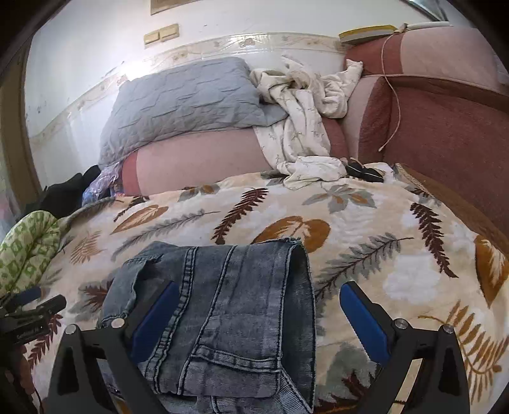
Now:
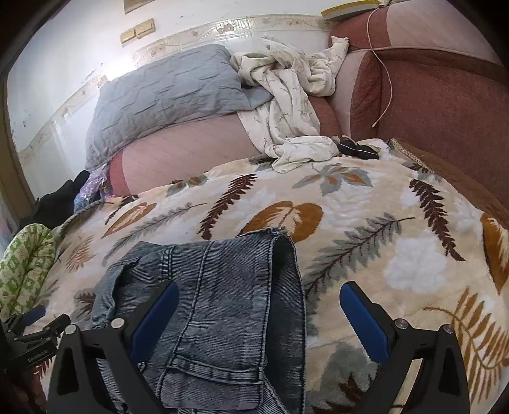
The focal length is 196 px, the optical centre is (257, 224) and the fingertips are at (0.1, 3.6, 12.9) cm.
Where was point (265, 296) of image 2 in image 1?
[279, 297]
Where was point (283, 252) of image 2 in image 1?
[298, 260]
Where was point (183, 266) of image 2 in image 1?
[206, 265]
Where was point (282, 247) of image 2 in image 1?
[298, 255]
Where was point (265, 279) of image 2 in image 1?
[280, 283]
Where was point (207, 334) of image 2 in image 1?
[229, 327]
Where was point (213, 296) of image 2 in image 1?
[233, 295]
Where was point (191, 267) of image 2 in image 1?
[215, 267]
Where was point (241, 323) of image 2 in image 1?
[260, 319]
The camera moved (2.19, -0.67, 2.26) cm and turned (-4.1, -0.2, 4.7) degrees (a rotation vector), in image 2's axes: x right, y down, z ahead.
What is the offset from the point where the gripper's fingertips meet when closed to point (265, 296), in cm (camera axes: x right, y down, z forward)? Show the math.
In image 1: (279, 297)
Lens distortion: too large to triangulate
Depth by eye ≈ 16.8 cm
Right of the camera ≈ 0.7 cm
Down from the camera ≈ 6.4 cm
From the fingertips = (right, down, depth) - fingertips = (0.7, 6.4, 16.8) - (0.1, 3.6, 12.9) = (0.6, 2.8, 3.9) cm
Between the fingers? no
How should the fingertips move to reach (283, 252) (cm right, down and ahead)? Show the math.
In image 1: (298, 260)
Lens distortion: small
With the camera's turn undone = (298, 260) rotated by (4.1, 0.2, -4.7) degrees = (301, 242)
Parallax in x = 301 - 283 = 18 px
Pixels from centre = 301 - 257 = 44 px
Depth = (focal length · move right - pixels from centre · move ahead) / parallax = (196 · 2.19 - 44 · 2.26) / 18 = (429.24 - 99.44) / 18 = 329.8 / 18 = 18.3 cm
Right of the camera = (x - centre x) · depth / focal length = (283 - 257) · 18.3 / 196 = 2.4 cm
Down from the camera = (y - centre y) · depth / focal length = (252 - 224) · 18.3 / 196 = 2.6 cm
From the fingertips = (right, down, depth) - fingertips = (2.4, 2.6, 18.3) - (0.1, 3.6, 12.9) = (2.3, -1.0, 5.4) cm
Between the fingers? no
